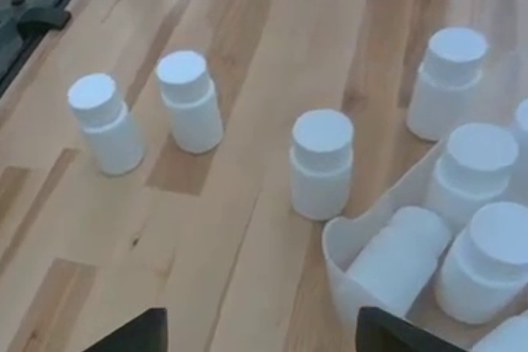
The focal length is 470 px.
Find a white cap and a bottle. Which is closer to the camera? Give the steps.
White cap: at (322, 134), depth ≈ 28.1 cm
Bottle: at (185, 82), depth ≈ 32.3 cm
Depths: 28.1 < 32.3
Closer to the camera: white cap
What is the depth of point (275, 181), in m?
0.355
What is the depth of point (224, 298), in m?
0.311
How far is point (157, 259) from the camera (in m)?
0.334
